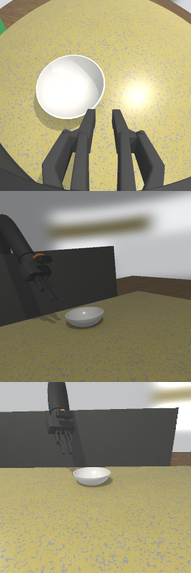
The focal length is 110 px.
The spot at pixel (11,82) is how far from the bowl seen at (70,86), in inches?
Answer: approx. 8.1 inches
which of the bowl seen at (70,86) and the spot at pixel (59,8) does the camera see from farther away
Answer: the spot at pixel (59,8)
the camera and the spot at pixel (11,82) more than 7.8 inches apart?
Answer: yes
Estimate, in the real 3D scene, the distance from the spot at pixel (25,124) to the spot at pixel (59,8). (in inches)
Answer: approx. 22.5 inches
